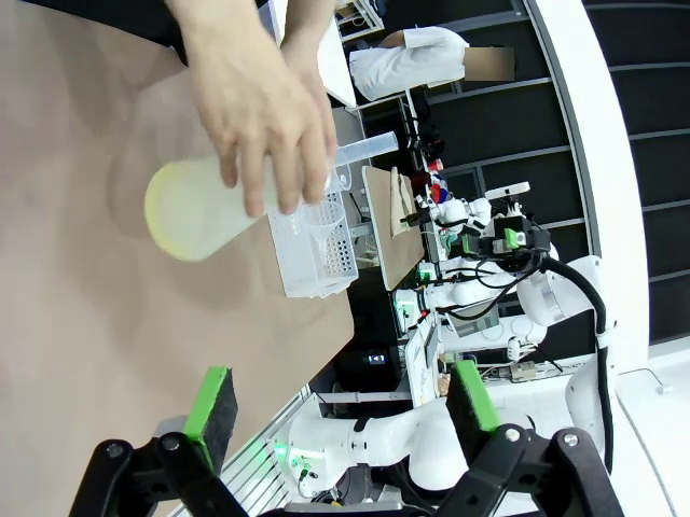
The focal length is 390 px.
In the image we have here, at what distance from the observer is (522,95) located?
4.102 meters

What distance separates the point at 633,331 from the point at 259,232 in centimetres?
491.3

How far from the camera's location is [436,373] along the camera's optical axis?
8.029 ft

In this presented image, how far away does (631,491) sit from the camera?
2031 mm

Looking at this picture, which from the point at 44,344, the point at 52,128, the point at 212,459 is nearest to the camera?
the point at 212,459

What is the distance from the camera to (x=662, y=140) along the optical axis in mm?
3332

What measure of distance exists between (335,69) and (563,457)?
138.0 cm

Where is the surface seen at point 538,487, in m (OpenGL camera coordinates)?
(0.061, -0.070, -0.098)

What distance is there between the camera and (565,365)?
4.310m

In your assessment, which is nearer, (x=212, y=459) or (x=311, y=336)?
(x=212, y=459)

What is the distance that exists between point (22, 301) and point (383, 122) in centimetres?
492.4

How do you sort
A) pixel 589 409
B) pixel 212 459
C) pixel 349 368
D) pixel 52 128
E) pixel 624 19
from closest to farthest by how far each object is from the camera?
pixel 212 459 < pixel 52 128 < pixel 589 409 < pixel 349 368 < pixel 624 19

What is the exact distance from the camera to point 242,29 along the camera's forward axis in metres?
0.260

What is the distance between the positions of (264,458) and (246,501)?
109 millimetres

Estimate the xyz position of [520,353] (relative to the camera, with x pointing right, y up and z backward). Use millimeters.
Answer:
(1331, -666, -2691)

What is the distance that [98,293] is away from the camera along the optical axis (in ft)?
1.124

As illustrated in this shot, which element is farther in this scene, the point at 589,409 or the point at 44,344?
the point at 589,409

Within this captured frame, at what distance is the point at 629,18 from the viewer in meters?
3.120

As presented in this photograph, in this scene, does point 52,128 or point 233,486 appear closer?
point 52,128

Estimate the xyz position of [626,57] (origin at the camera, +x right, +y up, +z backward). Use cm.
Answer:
(338.6, 248.9, -328.0)

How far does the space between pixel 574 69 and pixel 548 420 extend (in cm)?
396.7

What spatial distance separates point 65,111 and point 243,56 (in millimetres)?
222

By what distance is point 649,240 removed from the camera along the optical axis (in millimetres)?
3623
